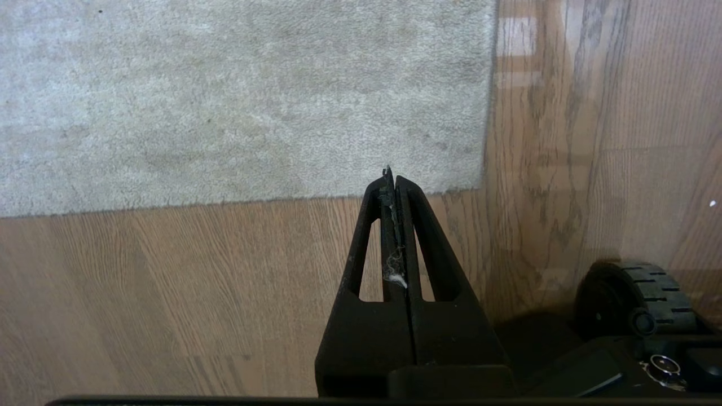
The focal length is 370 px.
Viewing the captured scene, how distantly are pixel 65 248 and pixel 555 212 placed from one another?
2.387ft

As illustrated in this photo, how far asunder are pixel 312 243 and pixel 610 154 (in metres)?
0.410

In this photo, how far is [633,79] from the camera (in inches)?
16.48

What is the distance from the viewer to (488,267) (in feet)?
1.750

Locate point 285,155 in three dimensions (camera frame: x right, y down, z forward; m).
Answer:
(-0.094, -0.072, 0.461)

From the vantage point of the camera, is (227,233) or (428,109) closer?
(428,109)

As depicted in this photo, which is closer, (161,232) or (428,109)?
(428,109)

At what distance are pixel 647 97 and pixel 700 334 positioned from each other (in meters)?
0.269

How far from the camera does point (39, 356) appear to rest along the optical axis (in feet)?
2.202

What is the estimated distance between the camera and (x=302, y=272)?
546 millimetres

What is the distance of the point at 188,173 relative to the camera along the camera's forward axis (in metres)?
0.477

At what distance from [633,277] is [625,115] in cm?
19.7

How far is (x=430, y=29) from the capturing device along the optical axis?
1.287 ft

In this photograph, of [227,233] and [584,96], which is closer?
[584,96]

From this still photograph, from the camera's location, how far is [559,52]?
0.410 metres

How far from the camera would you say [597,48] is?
0.406m

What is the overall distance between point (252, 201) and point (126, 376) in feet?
1.533

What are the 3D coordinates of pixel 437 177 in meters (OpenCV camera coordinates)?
(0.099, -0.043, 0.458)

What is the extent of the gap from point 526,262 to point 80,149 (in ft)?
2.068

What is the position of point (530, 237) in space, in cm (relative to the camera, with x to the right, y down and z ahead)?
(24.2, 3.6, 51.1)

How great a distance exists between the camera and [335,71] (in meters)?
0.416
